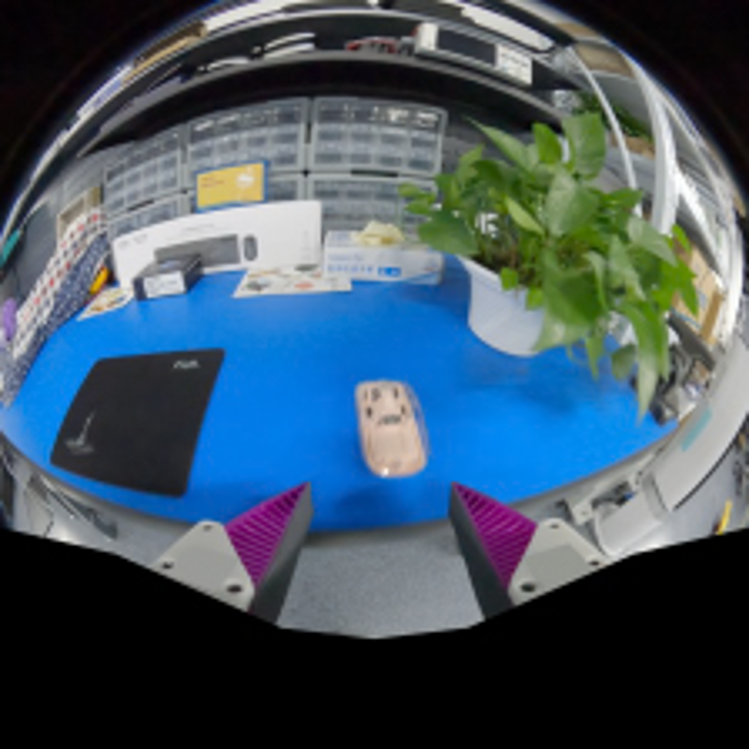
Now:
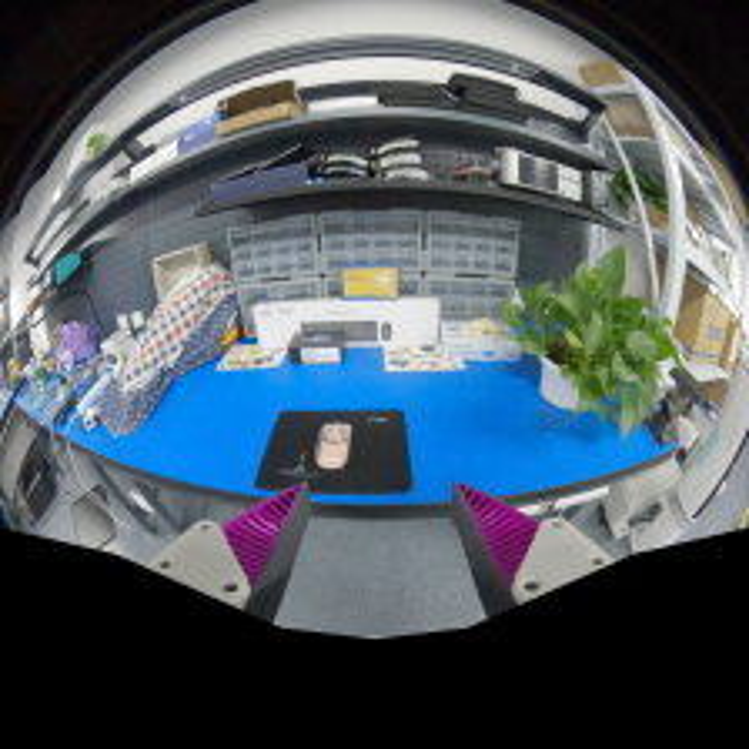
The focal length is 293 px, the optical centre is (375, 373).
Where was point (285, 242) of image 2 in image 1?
[153, 161]
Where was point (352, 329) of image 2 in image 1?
[210, 249]
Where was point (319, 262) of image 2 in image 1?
[181, 175]
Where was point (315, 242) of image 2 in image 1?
[180, 153]
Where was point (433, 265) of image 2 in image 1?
[319, 161]
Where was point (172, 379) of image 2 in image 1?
[45, 337]
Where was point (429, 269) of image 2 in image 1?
[314, 166]
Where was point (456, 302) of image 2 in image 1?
[352, 210]
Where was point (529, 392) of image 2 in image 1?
[453, 327]
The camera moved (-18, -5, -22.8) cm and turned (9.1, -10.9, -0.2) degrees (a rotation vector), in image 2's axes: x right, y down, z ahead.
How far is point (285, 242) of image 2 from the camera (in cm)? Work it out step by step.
In image 1: (153, 161)
Lens distortion: too large to triangulate
Depth by eye ≈ 75.9 cm
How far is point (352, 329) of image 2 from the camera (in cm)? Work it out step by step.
In image 1: (210, 249)
Lens distortion: too large to triangulate
Depth by eye ≈ 82.5 cm
